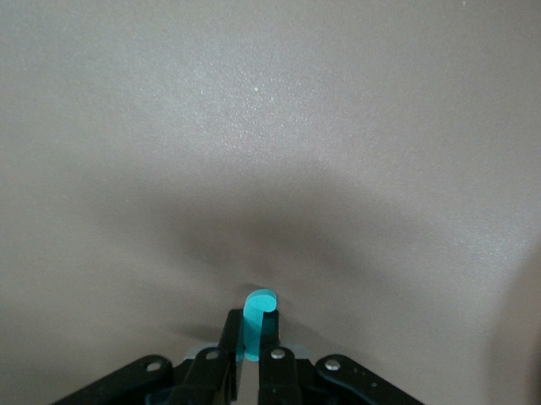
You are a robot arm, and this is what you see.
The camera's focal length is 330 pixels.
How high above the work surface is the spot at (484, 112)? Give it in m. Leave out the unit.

0.000

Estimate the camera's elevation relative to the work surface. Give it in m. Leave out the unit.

0.149

